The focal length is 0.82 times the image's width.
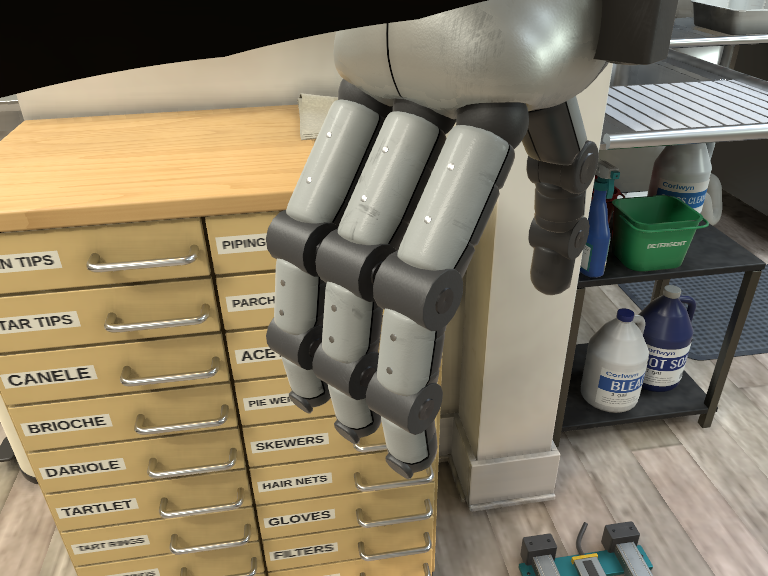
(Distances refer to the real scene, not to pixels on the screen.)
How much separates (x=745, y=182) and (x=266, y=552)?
267.5 cm

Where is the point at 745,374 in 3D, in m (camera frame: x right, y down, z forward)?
(1.162, 0.278, 2.033)

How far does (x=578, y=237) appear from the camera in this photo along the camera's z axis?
274 millimetres

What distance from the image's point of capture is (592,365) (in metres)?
1.750

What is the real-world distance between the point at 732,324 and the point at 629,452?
17.28 inches

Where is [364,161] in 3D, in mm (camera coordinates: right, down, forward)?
(-6, -39, 193)

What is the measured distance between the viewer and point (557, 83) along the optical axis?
166 mm

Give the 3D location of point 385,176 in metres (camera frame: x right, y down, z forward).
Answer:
(0.000, -0.031, 0.176)

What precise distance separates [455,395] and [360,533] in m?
0.532

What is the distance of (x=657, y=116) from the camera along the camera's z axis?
1.367m

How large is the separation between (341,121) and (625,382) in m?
1.690

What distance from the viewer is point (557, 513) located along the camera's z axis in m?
1.580

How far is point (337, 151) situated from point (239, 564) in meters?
1.196

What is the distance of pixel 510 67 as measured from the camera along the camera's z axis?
0.155 meters

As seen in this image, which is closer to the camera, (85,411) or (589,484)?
(85,411)

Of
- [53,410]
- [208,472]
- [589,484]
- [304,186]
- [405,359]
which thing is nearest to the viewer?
[405,359]

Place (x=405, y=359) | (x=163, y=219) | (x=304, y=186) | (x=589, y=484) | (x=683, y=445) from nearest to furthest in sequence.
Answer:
1. (x=405, y=359)
2. (x=304, y=186)
3. (x=163, y=219)
4. (x=589, y=484)
5. (x=683, y=445)

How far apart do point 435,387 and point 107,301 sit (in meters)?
0.813

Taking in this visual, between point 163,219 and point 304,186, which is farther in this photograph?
point 163,219

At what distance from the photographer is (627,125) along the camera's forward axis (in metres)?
1.315

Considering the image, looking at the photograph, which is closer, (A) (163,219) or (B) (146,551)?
(A) (163,219)

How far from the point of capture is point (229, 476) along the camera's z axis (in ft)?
3.574

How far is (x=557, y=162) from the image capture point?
9.65 inches
